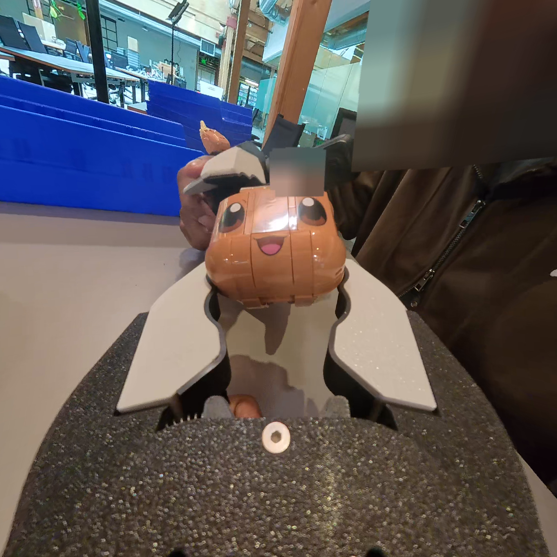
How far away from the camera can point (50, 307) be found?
183 millimetres

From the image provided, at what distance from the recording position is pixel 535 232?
22.4 cm

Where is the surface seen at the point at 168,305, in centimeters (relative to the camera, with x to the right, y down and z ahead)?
(-4.3, 1.1, 9.1)

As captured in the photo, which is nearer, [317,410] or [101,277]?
[317,410]

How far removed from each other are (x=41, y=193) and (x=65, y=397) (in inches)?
10.50

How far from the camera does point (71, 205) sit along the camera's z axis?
297 mm

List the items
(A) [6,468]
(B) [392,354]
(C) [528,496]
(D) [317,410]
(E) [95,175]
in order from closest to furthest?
1. (C) [528,496]
2. (B) [392,354]
3. (A) [6,468]
4. (D) [317,410]
5. (E) [95,175]

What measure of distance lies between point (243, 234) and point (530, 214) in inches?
11.75

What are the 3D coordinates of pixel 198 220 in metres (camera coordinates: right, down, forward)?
(-0.082, -0.060, 0.240)

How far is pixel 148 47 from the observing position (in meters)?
4.91

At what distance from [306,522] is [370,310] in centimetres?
6.5

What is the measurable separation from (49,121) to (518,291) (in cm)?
49.2

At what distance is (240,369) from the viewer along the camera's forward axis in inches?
7.39

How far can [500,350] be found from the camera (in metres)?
0.23

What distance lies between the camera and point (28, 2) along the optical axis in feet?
13.31

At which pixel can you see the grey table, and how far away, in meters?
(75, 286), 0.206 meters

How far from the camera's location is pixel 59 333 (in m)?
0.17

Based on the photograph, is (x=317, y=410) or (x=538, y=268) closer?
(x=317, y=410)
